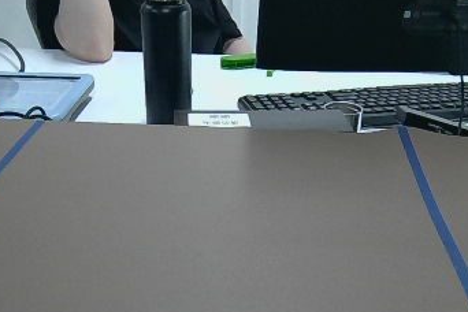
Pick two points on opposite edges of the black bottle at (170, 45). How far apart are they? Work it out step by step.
Real size ~ 6.8 cm
Opposite edges: (143, 45), (190, 45)
Apparent size = 190 - 143 = 47 px
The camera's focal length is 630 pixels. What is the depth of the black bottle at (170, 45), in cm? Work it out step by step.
Distance = focal length * real size / apparent size = 630 * 6.8 / 47 = 91.1 cm
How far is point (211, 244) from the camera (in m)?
0.487
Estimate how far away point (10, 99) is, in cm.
97.8
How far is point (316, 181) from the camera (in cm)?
58.7
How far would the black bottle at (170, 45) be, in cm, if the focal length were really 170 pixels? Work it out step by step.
Distance = focal length * real size / apparent size = 170 * 6.8 / 47 = 24.6 cm
